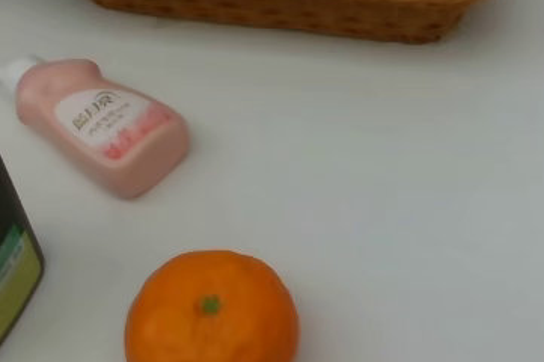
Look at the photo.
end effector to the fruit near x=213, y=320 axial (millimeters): 205
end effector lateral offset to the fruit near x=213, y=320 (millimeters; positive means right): -39
